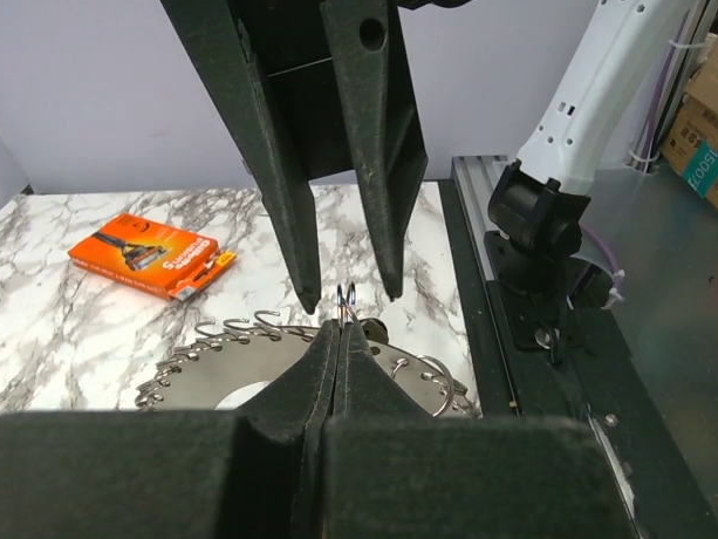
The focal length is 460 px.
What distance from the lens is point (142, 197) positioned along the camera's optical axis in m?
0.749

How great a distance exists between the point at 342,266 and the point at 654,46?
0.386 meters

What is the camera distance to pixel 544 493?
0.099 feet

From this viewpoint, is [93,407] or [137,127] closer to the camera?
[93,407]

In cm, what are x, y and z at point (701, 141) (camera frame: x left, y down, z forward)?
(-48.1, -18.0, 63.5)

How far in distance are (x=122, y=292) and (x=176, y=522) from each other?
2.026 ft

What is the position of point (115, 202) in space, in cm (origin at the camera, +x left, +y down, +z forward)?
(39.3, -10.9, 74.0)

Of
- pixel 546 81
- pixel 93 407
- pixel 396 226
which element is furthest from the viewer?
pixel 546 81

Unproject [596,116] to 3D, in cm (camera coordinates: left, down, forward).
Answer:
(-20.6, -13.2, 39.4)

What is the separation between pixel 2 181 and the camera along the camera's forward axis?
2.497ft

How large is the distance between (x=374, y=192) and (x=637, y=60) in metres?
0.350

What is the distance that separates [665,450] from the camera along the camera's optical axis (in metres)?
0.384

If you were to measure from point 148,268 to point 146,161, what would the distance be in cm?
29.1

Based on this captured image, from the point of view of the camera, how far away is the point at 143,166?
2.584 ft

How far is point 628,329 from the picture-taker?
48.6 cm

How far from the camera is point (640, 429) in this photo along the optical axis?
0.400 metres

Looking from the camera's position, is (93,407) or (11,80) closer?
(93,407)

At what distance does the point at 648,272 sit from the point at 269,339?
0.539 metres

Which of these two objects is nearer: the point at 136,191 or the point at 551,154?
the point at 551,154

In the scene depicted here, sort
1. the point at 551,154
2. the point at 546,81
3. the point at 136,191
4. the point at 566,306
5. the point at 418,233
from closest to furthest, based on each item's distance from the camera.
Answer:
the point at 551,154 < the point at 566,306 < the point at 418,233 < the point at 546,81 < the point at 136,191

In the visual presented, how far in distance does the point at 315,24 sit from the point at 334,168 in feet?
0.197

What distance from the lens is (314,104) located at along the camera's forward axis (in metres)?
0.177

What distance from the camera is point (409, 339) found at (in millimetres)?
496
